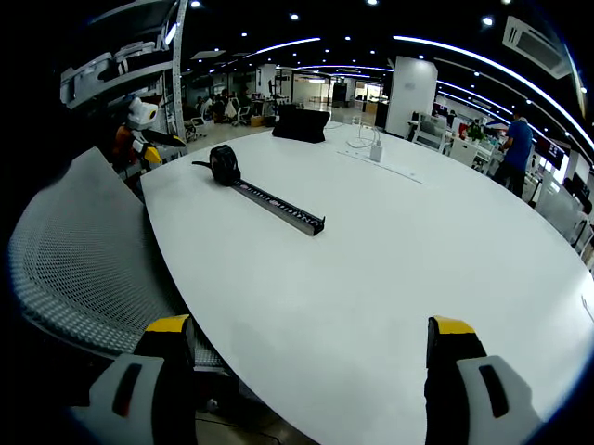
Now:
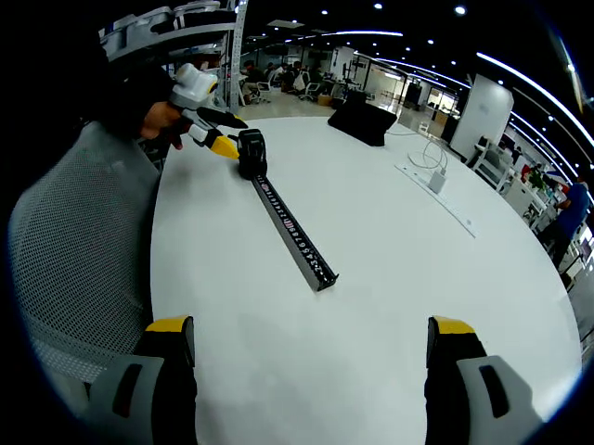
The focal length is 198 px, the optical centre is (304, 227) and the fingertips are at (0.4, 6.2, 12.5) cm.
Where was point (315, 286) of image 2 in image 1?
[310, 232]
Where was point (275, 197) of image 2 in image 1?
[255, 190]
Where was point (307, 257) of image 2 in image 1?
[297, 216]
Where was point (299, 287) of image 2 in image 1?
[298, 237]
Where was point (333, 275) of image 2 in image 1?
[321, 220]
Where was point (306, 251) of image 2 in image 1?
[295, 213]
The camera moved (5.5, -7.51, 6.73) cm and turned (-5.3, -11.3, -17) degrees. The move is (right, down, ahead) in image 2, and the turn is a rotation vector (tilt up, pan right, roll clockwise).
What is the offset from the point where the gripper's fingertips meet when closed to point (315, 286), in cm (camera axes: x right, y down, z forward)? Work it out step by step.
Same point in image 1: (310, 232)
Lens distortion: small
With the camera's turn undone = (310, 232) rotated by (5.3, 11.3, 17) degrees = (350, 221)
Parallax in y = 221 − 286 = -65 px
Pixels from centre = 221 − 227 = -6 px
Depth = (focal length × move down − pixels from centre × move ahead) ÷ parallax = (198 × (-7.51) − (-6) × 6.73) ÷ (-65) = (-1486.98 − (-40.38)) ÷ (-65) = -1446.6 ÷ (-65) = 22.3 cm
Right of the camera ≈ 1.2 cm
Down from the camera ≈ 6.8 cm
Offset = (right, down, depth) − fingertips = (1.2, 6.8, 22.3) − (0.4, 6.2, 12.5) = (0.8, 0.6, 9.8) cm
Is that point where the fingertips would close? no
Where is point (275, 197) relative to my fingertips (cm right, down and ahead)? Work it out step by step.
Same point in image 1: (255, 190)
Lens distortion: small
With the camera's turn undone = (255, 190) rotated by (5.3, 11.3, 17) degrees = (309, 165)
Parallax in x = 309 − 275 = 34 px
Pixels from centre = 309 − 304 = 5 px
Depth = (focal length × move right − pixels from centre × move ahead) ÷ parallax = (198 × 5.5 − 5 × 6.73) ÷ 34 = (1089 − 33.65) ÷ 34 = 1055.35 ÷ 34 = 31.0 cm
Right of the camera = (x − centre x) × depth ÷ focal length = (275 − 304) × 31.0 ÷ 198 = -4.5 cm
Down from the camera = (y − centre y) × depth ÷ focal length = (197 − 227) × 31.0 ÷ 198 = -4.7 cm
Offset = (right, down, depth) − fingertips = (-4.5, -4.7, 31.0) − (0.4, 6.2, 12.5) = (-4.9, -10.9, 18.5) cm
Is that point where the fingertips would close? no
